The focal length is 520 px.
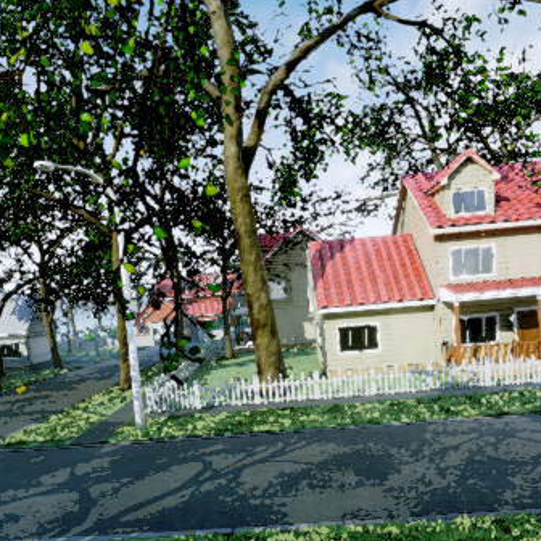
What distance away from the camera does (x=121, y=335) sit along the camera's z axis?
87.1ft

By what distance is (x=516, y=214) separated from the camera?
2293 cm

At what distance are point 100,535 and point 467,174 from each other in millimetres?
20613

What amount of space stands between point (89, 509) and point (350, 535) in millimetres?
5447

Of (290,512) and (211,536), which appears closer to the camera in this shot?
(211,536)

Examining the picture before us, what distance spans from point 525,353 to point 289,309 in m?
21.0

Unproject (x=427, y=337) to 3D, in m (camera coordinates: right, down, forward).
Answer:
(7.20, 3.22, 23.76)

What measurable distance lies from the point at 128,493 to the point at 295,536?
4.51 meters

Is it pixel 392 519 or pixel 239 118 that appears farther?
pixel 239 118

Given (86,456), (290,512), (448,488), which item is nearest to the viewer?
(290,512)

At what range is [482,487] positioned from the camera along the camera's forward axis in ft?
31.7

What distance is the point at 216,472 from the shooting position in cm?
1169

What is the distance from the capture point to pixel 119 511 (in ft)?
31.8

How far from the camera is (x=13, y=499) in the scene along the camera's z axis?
1076 cm

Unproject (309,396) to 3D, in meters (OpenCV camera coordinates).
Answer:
(1.51, 4.95, 19.36)

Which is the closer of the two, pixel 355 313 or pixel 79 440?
pixel 79 440

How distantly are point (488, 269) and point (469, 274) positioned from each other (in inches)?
33.2

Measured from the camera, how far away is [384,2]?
21643 mm

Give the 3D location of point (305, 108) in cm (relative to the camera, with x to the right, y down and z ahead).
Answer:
(165, -767, 2690)

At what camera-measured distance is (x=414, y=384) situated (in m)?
20.8

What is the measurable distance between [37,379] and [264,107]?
25.5 metres

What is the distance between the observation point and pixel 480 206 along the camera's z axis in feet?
76.4

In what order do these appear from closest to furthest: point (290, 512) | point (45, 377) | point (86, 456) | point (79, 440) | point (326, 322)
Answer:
point (290, 512)
point (86, 456)
point (79, 440)
point (326, 322)
point (45, 377)
